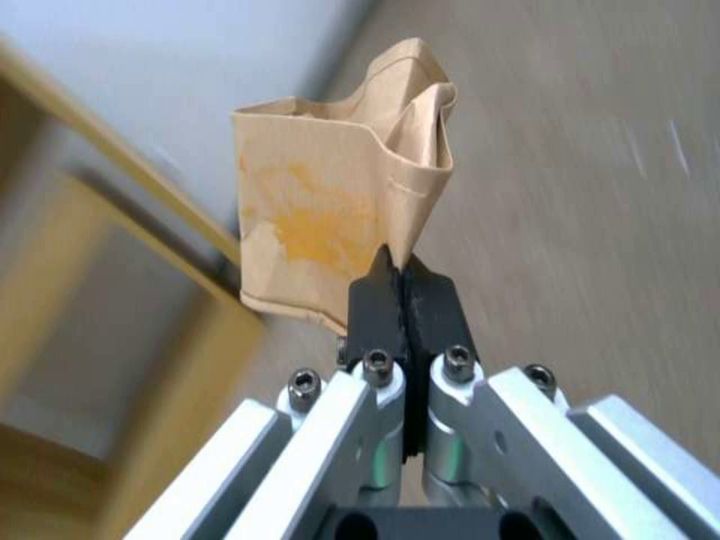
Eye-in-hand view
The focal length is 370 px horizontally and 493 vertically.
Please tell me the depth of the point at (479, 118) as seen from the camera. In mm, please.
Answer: 668 millimetres.
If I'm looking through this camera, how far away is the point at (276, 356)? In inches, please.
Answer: 31.4 inches.
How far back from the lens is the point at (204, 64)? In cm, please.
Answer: 117.7 centimetres.
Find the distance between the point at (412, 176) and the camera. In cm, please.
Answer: 12.1 centimetres.
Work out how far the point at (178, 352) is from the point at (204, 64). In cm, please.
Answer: 70.9 centimetres.
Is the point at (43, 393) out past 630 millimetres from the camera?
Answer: Yes.
